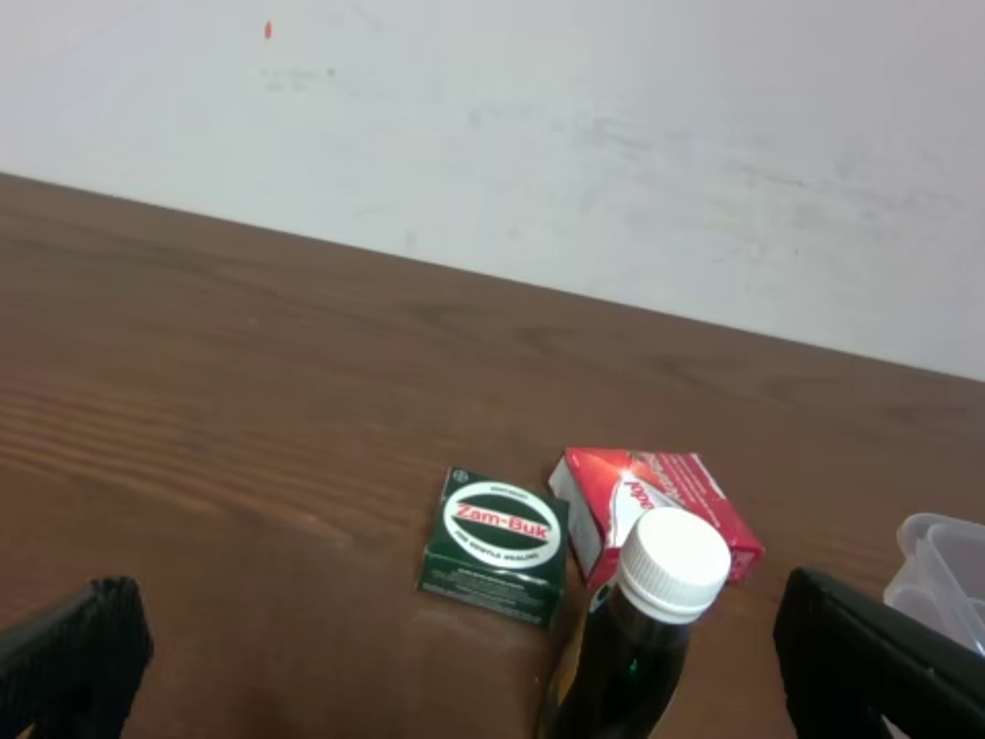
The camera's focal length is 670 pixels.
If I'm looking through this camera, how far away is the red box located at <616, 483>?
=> Looks like 33.4 cm.
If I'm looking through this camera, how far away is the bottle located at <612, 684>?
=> Looks like 20.6 cm.
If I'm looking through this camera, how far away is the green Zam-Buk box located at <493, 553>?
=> Looks like 29.3 cm.
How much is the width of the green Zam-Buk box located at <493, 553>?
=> Something like 6.0 cm.
